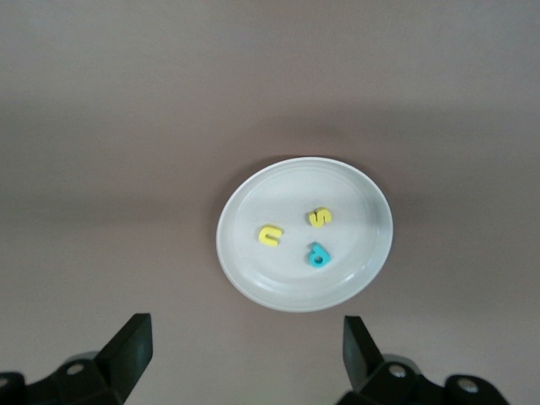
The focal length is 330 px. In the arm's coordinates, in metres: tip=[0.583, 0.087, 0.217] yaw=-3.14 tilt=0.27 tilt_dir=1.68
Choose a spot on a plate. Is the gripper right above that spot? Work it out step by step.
Plate: at (354, 212)
Where the gripper would land: (254, 188)
Offset right in the picture ≈ 0.114 m
Offset up in the picture ≈ -0.033 m
Picture right, in the arm's axes = (cos(yaw), sin(yaw)) = (cos(-3.14), sin(-3.14)) = (-1.000, -0.002)
Picture up, in the arm's axes = (-sin(yaw), cos(yaw)) = (0.002, -1.000)
Move = offset right × picture right + offset up × picture up = 0.114 × (-1.000, -0.002) + (-0.033) × (0.002, -1.000) = (-0.114, 0.033) m
Goal = tip + move = (0.583, 0.087) + (-0.114, 0.033) = (0.469, 0.120) m
Distance to move = √((-0.114)² + 0.033²) = 0.119 m
Lined up (within 0.02 m)? 0.119 ≥ 0.02, so no
